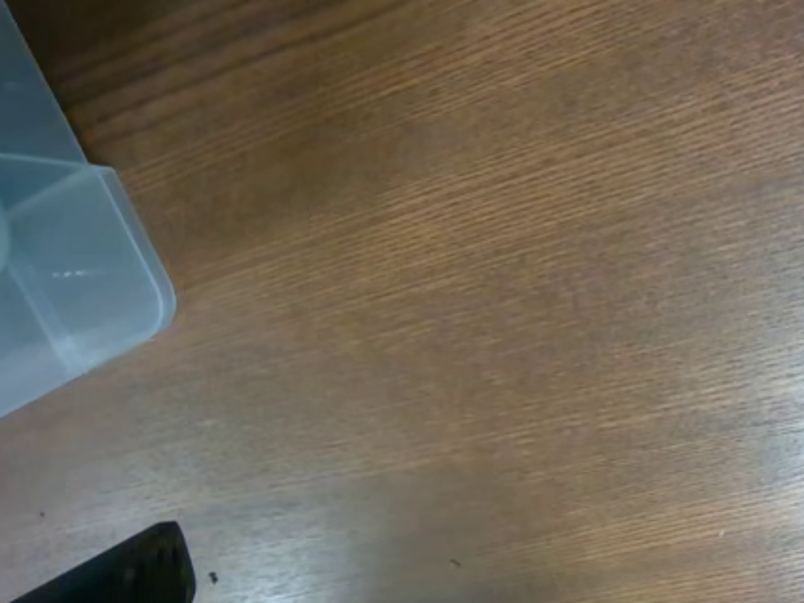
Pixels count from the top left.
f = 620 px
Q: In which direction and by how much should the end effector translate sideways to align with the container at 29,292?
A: 0.219m to the left
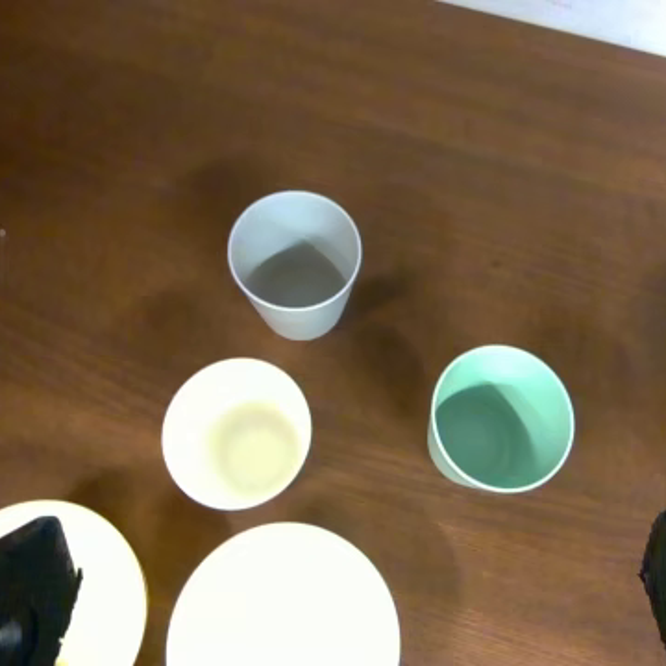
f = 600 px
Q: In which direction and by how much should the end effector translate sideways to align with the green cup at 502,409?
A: 0.088m to the right
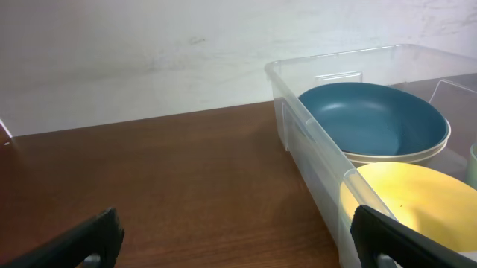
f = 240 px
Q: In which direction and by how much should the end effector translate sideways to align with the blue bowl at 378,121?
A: 0.236m to the right
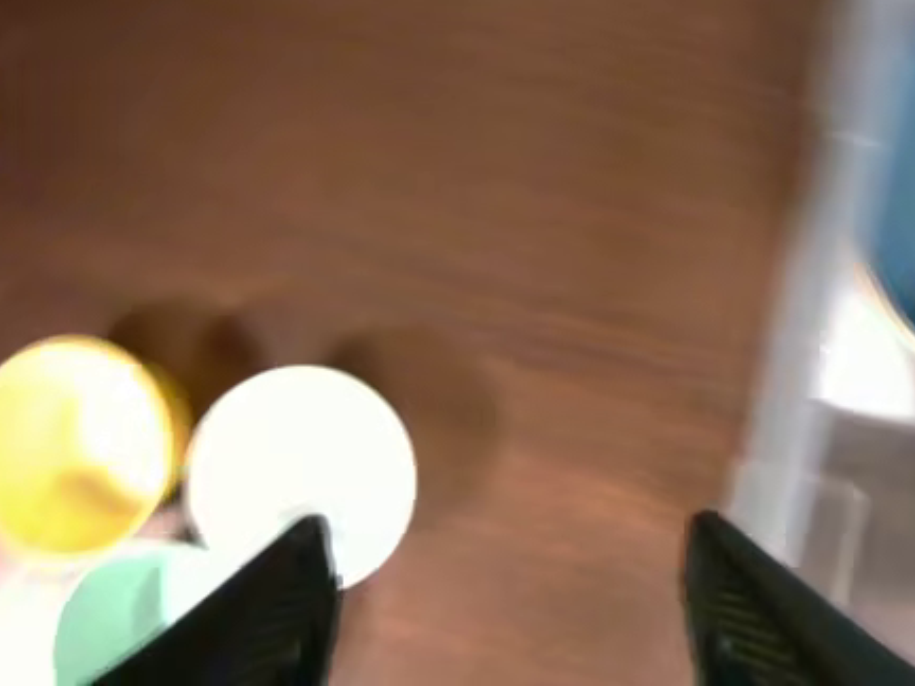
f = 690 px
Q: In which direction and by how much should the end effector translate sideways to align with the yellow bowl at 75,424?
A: 0.270m to the left
